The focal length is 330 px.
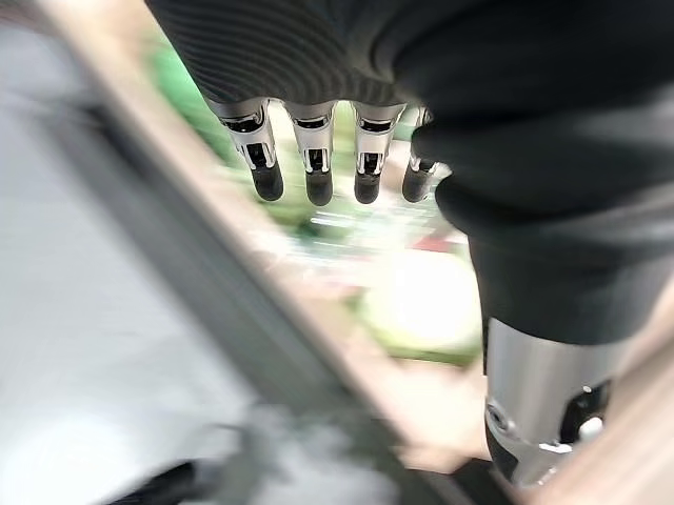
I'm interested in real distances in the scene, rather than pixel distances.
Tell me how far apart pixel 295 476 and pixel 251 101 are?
685mm

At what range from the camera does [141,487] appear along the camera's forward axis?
520 millimetres

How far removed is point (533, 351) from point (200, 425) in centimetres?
65.7

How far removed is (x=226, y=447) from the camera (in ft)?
1.961

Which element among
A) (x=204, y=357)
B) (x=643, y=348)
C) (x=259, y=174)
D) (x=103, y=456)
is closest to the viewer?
(x=259, y=174)

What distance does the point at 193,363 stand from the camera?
630 millimetres

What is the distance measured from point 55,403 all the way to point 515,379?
68.6 cm

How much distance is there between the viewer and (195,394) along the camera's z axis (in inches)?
24.05

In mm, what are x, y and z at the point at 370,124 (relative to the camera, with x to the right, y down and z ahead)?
(10, -58, 130)

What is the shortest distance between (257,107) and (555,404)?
12.1 centimetres

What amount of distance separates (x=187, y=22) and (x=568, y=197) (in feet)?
0.245

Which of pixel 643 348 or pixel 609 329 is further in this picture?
pixel 643 348

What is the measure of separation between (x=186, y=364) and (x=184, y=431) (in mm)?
116

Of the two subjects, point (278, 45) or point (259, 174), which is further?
point (259, 174)

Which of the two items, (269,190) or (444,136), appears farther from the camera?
(269,190)

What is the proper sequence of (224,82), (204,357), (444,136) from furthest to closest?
(204,357) → (224,82) → (444,136)

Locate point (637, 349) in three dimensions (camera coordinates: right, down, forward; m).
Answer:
(0.260, 0.069, 0.296)

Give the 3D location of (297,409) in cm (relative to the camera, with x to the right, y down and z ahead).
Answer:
(-9.8, 28.0, 67.6)

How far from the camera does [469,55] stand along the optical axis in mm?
45

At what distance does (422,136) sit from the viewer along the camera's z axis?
0.197 feet

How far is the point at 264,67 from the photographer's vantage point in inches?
2.94

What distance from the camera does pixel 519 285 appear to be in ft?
0.197

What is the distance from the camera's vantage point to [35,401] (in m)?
0.507
